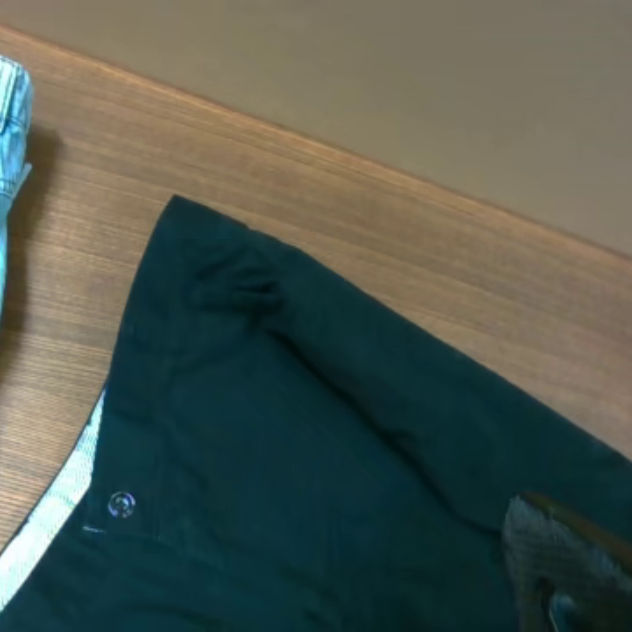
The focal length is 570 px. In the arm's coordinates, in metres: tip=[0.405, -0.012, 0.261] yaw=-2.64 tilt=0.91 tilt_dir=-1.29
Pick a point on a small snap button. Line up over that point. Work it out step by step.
Small snap button: pixel (120, 506)
Spot straight below the gripper: (103, 556)
Gap right in the image ≈ 0.008 m
Gap up in the image ≈ 0.029 m
Image right, in the arm's axes = (cos(yaw), sin(yaw)) = (cos(-2.64), sin(-2.64)) = (-0.877, -0.481)
Image up, in the arm's axes = (-sin(yaw), cos(yaw)) = (0.481, -0.877)
Move = gap right × image right + gap up × image up = 0.008 × (-0.877, -0.481) + 0.029 × (0.481, -0.877) = (0.007, -0.029) m
New position = tip + move = (0.405, -0.012) + (0.007, -0.029) = (0.412, -0.041) m
Length of the move = √(0.007² + (-0.029)²) = 0.030 m
Lined up already (within 0.02 m)? 0.030 ≥ 0.02, so no
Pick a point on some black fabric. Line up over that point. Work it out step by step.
Black fabric: pixel (323, 453)
Spot straight below the gripper: (103, 556)
Gap right in the image ≈ 0.145 m
Gap up in the image ≈ 0.069 m
Image right, in the arm's axes = (cos(yaw), sin(yaw)) = (cos(-2.64), sin(-2.64)) = (-0.877, -0.481)
Image up, in the arm's axes = (-sin(yaw), cos(yaw)) = (0.481, -0.877)
Move = gap right × image right + gap up × image up = 0.145 × (-0.877, -0.481) + 0.069 × (0.481, -0.877) = (-0.094, -0.130) m
New position = tip + move = (0.405, -0.012) + (-0.094, -0.130) = (0.311, -0.142) m
Length of the move = √((-0.094)² + (-0.130)²) = 0.160 m
Lined up already (within 0.02 m)? 0.160 ≥ 0.02, so no
